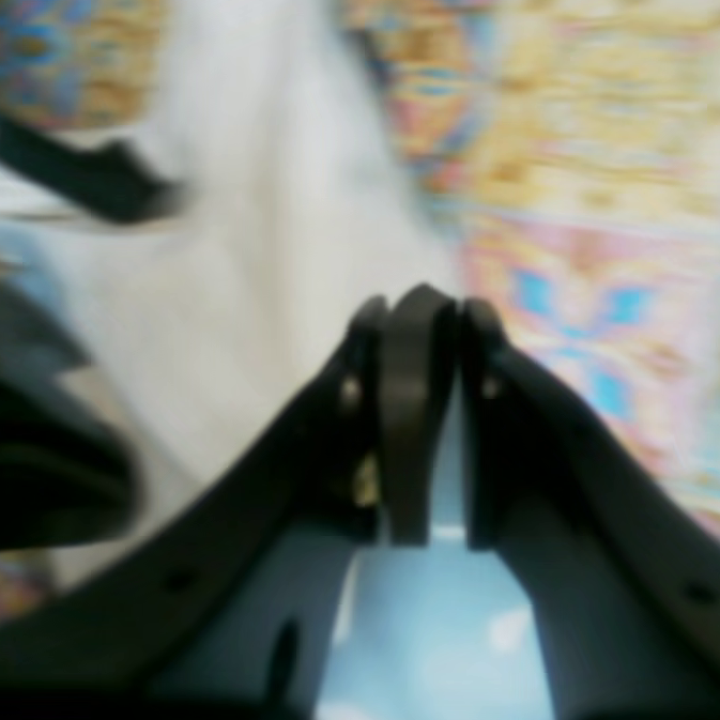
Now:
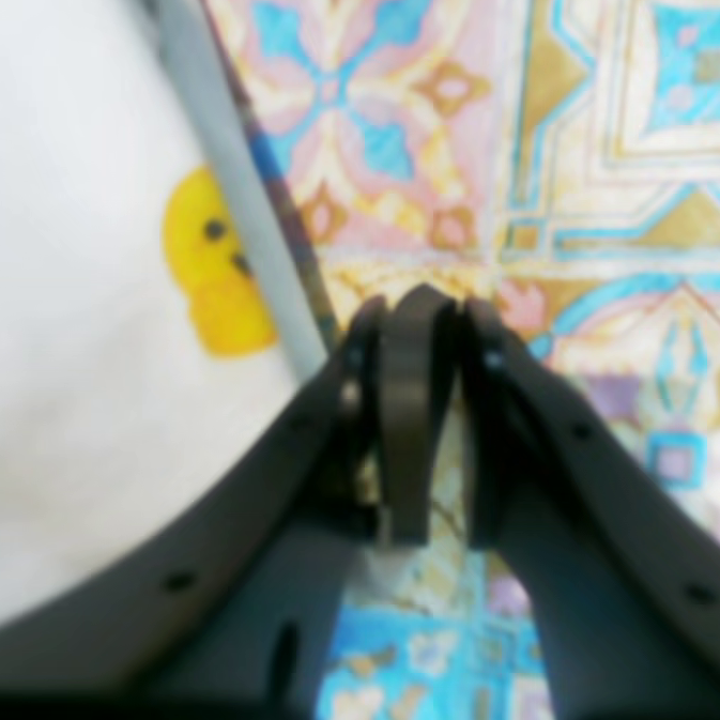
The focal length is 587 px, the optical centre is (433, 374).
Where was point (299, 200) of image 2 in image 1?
hidden
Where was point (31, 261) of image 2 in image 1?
hidden
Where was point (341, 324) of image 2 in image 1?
hidden
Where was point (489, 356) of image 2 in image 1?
on the gripper
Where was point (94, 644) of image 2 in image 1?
on the gripper
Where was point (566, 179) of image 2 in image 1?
out of view
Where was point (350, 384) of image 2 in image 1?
on the gripper
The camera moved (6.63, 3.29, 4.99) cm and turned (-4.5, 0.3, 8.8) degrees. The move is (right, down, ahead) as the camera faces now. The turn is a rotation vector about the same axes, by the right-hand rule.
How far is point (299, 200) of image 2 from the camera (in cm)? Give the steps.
Same point in image 1: hidden, so can't triangulate
Estimated depth ≈ 15.3 cm
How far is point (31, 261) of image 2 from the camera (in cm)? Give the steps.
Same point in image 1: hidden, so can't triangulate
Estimated depth ≈ 15.8 cm
